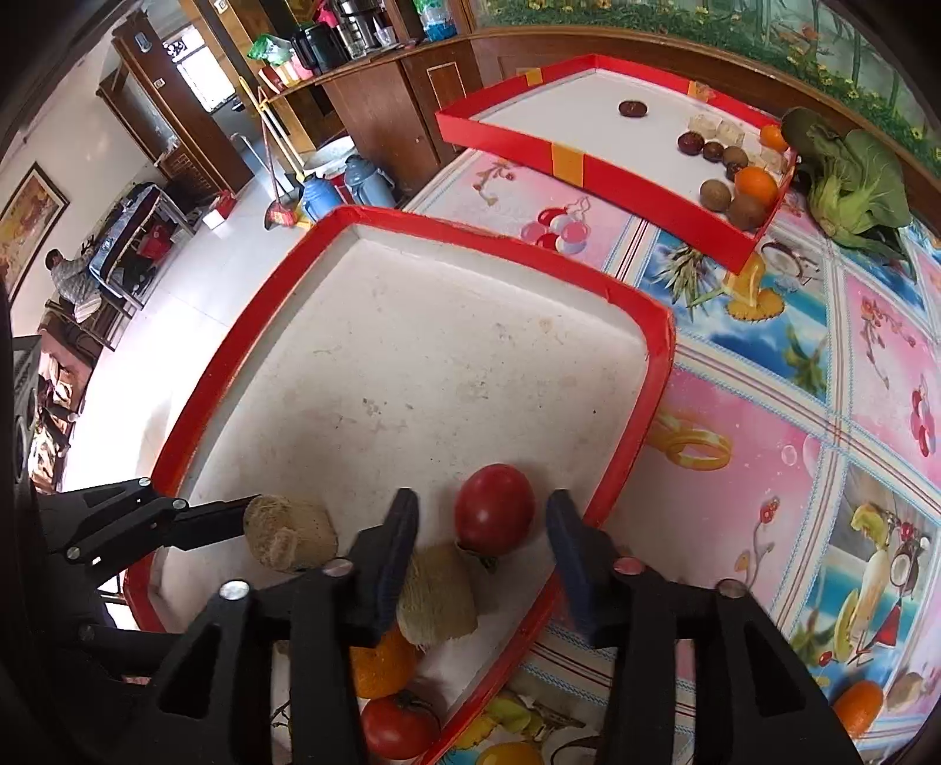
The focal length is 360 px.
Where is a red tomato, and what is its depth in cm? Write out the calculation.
Position in the image: (494, 508)
Edges: (455, 531), (533, 491)
Span in pixels = sqrt((533 - 455)^2 + (531 - 491)^2) = 88 px
Real span: about 3.1 cm
Depth = focal length * real span / span in pixels = 360 * 3.1 / 88 = 12.7 cm
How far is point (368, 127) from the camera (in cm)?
107.2
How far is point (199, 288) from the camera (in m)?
1.759
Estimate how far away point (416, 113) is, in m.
0.959
